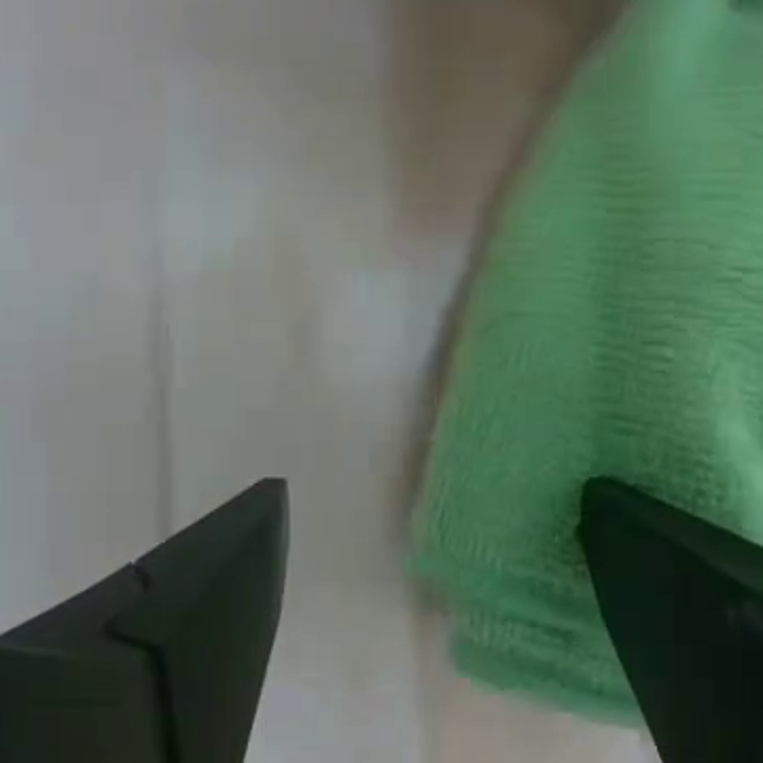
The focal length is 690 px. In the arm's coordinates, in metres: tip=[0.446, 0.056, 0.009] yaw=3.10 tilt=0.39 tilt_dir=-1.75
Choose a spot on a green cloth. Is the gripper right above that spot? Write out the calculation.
Green cloth: pixel (753, 340)
Where the gripper would land: (429, 497)
Offset right in the picture ~ 0.045 m
Offset up in the picture ~ 0.025 m
Picture right, in the arm's axes = (cos(yaw), sin(yaw)) = (cos(3.10), sin(3.10)) = (-0.999, 0.042)
Picture up, in the arm's axes = (-sin(yaw), cos(yaw)) = (-0.042, -0.999)
Move = offset right * picture right + offset up * picture up = 0.045 * (-0.999, 0.042) + 0.025 * (-0.042, -0.999) = (-0.046, -0.023) m
Goal = tip + move = (0.446, 0.056) + (-0.046, -0.023) = (0.400, 0.033) m
Length of the move = sqrt((-0.046)**2 + (-0.023)**2) = 0.051 m
Lined up (within 0.02 m)? 0.051 >= 0.02, so no
